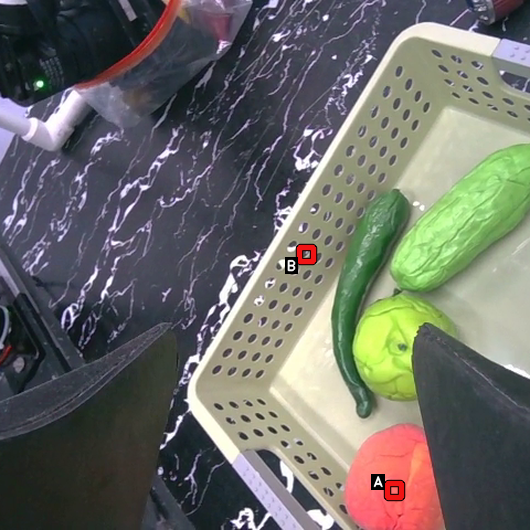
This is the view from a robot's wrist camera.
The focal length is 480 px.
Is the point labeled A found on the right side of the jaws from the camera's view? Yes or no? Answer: Yes
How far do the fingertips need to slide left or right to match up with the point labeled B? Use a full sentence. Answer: Centering the tool tip on the point labeled B calls for a sideways translation of 8 mm to the right.
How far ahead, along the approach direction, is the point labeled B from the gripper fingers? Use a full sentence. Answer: Moving straight along its axis, the tool tip reaches the level of the point labeled B after 148 mm.
